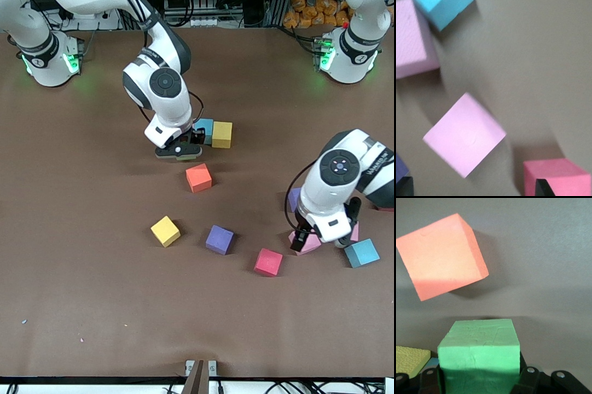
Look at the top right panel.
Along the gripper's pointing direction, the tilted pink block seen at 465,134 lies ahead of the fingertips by 4.9 cm.
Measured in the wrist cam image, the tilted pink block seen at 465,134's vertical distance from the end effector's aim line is 3.4 cm up.
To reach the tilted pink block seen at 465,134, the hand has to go left.
